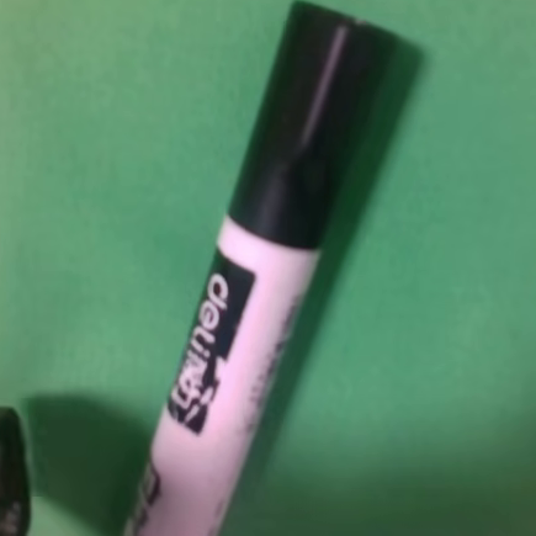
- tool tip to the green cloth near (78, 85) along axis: 1 cm
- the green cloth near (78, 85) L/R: Left
